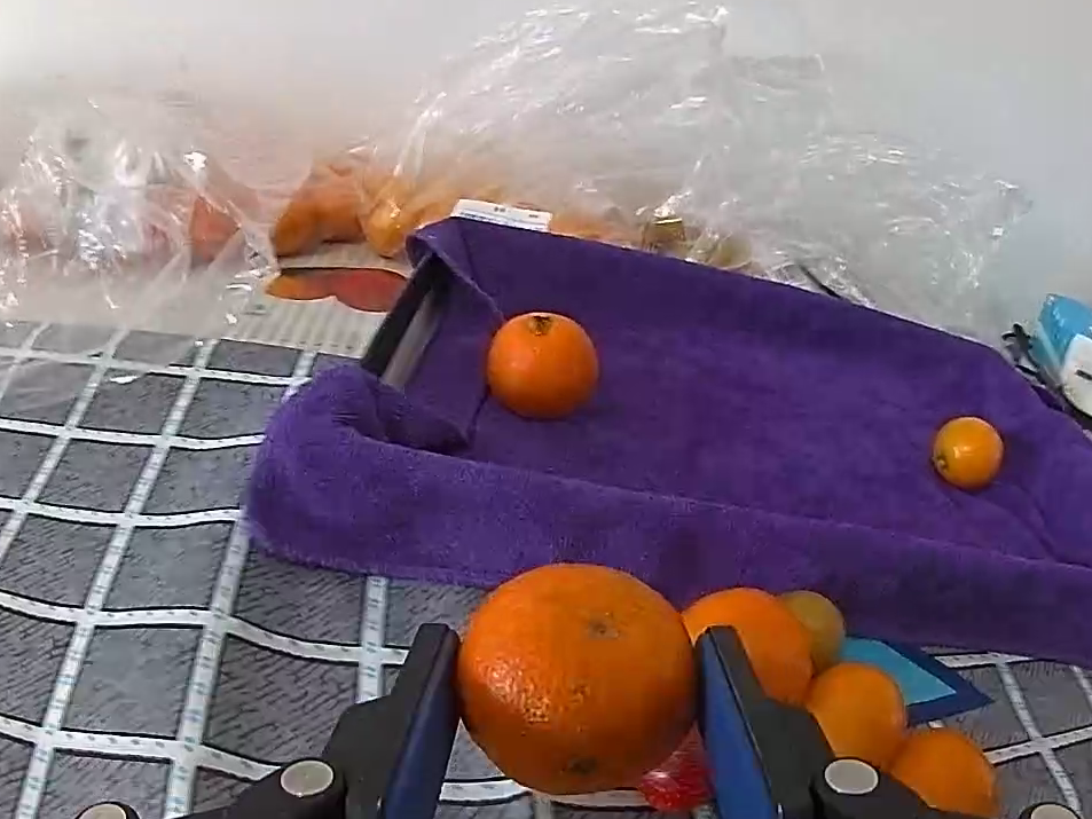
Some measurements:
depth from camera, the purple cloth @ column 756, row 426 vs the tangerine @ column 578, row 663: farther
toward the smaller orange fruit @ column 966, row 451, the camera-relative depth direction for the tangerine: farther
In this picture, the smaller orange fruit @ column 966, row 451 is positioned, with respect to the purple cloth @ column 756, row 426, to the right.
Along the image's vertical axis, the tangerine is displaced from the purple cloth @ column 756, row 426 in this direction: down.
